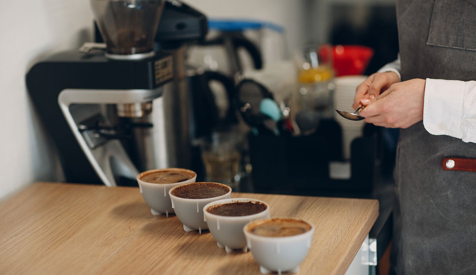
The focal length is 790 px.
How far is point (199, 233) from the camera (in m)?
1.265
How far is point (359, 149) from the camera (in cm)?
153.7
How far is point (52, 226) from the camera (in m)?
1.310
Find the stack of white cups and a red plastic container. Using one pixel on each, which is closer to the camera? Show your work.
Stack of white cups: at (347, 106), depth ≈ 171.7 cm
Red plastic container: at (351, 59), depth ≈ 215.1 cm
Comparison: 171.7 < 215.1
Answer: stack of white cups
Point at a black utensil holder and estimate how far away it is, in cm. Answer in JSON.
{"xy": [313, 161], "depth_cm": 155.9}
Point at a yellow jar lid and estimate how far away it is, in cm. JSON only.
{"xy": [315, 75], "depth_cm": 180.4}
